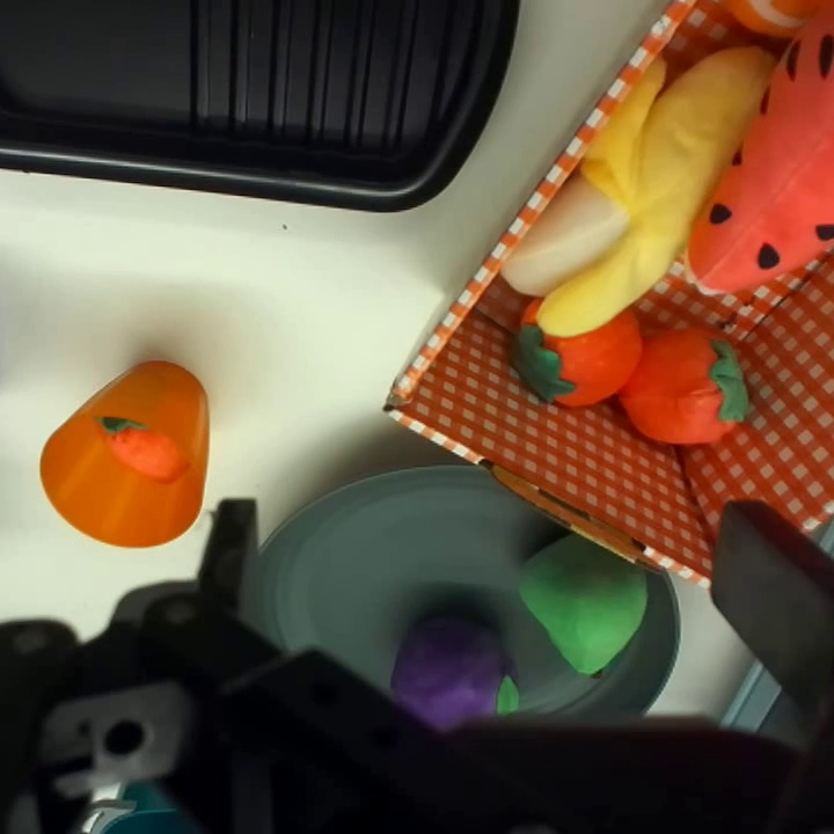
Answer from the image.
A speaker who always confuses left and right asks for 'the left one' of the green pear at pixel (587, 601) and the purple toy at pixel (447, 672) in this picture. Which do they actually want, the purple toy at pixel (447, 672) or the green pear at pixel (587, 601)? the green pear
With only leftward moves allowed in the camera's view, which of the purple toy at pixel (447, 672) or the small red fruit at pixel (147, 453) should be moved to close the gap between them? the purple toy
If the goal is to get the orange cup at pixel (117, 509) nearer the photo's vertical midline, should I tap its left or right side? left
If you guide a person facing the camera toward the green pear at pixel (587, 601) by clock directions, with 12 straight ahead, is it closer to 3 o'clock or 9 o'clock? 9 o'clock
